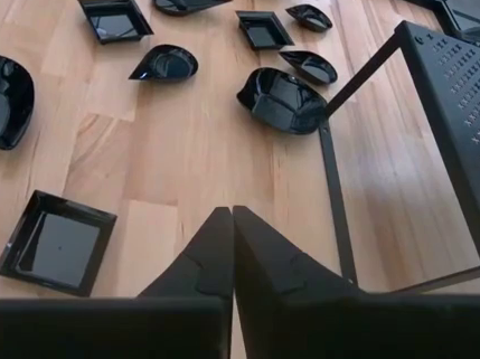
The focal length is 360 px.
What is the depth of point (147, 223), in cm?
29.2
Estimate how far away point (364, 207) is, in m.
0.374
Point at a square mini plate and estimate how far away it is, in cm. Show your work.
Position in the image: (52, 256)
Edge pixels: (14, 231), (101, 259)
Span in pixels = √((101 - 14)² + (259 - 231)²) = 91 px
True span ≈ 6.2 cm
Depth = focal length · true span / span in pixels = 360 · 6.2 / 91 = 24.5 cm
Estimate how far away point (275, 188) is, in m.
0.350
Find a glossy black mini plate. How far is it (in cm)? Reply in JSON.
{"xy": [263, 29], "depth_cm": 46.2}
